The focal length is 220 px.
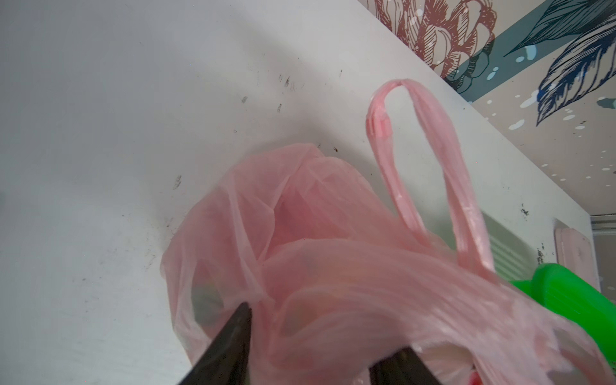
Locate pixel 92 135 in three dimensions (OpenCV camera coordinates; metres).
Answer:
(-0.176, -0.040, 0.177)

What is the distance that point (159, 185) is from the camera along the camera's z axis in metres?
0.190

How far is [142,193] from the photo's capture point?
0.603 ft

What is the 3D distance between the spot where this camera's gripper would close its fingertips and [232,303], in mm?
62

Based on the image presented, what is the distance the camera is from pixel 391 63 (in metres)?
0.365

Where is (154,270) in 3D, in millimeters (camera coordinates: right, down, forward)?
(-125, 63, 177)

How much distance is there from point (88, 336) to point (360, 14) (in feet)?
1.589

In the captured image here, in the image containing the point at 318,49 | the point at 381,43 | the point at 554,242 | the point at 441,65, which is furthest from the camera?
the point at 554,242

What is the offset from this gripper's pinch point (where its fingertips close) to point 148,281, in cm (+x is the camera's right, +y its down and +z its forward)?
(-12.7, 1.9, 7.9)

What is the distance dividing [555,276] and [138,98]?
480mm

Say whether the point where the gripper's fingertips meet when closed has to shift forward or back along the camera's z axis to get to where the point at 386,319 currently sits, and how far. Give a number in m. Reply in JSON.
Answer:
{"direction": "back", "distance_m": 0.021}

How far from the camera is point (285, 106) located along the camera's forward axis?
26.0 centimetres

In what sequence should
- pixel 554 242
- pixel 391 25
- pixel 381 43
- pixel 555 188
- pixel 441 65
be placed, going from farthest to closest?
pixel 555 188 → pixel 554 242 → pixel 441 65 → pixel 391 25 → pixel 381 43

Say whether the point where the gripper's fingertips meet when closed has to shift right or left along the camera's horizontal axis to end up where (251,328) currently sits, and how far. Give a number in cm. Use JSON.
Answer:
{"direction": "left", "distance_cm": 2.3}

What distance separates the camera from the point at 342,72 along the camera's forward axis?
312mm

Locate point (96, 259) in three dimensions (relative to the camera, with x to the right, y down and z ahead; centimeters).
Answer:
(-15.9, 5.1, 16.3)

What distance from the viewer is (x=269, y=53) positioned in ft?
0.872

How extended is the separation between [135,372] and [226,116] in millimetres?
213

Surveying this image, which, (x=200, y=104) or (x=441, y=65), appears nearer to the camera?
(x=200, y=104)

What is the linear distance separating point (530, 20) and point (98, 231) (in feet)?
1.952

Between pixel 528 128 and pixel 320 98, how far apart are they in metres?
0.503

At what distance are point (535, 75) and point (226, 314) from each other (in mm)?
591

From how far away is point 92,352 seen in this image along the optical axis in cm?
15.3

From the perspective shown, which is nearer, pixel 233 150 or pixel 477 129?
pixel 233 150

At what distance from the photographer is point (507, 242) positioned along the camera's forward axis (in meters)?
0.402

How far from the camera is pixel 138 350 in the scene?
6.41 inches

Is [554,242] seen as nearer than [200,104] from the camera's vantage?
No
